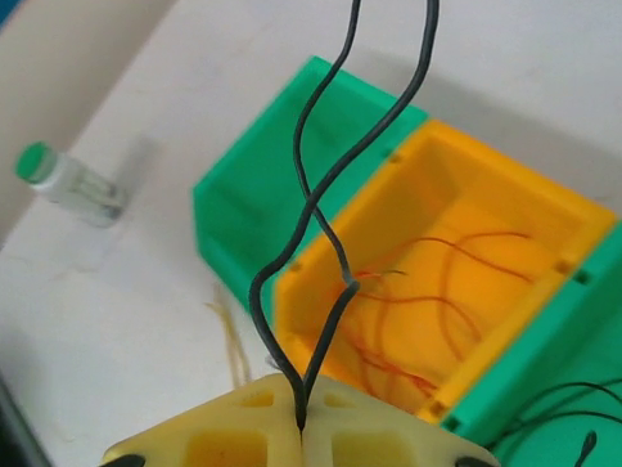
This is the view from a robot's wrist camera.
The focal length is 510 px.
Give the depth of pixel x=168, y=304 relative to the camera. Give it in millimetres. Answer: ~455 millimetres
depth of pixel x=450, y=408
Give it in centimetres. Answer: ~23.6 centimetres
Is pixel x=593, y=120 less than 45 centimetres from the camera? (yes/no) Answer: Yes
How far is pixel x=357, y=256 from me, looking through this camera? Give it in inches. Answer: ~12.8 inches
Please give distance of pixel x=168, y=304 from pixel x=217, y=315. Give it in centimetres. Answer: ~6.0 centimetres
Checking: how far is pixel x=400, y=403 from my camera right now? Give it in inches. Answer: ~12.5 inches
